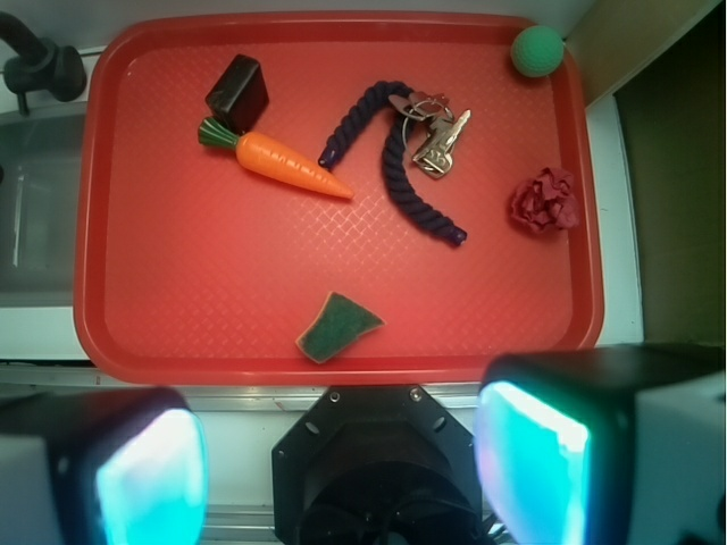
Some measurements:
Roughly how far is the spot at 142,35 from the spot at 276,351 in the actual scene? (in centimeters) -> Around 28 cm.
Tell me the distance from the viewpoint to the spot at 142,35. (in centimeters) -> Around 29 cm.
Is the camera more than 70 cm away from the spot at 276,351? Write 1 for yes and 0 for no. -> 0
How far is the spot at 464,201 to the spot at 231,486? (in centimeters) -> Around 28 cm.
Tell me the distance from the camera to the spot at 618,294. (in centimeters) -> Around 30 cm.
Guess how far the spot at 652,91 is from the lens. (in centimeters) -> Around 27 cm.
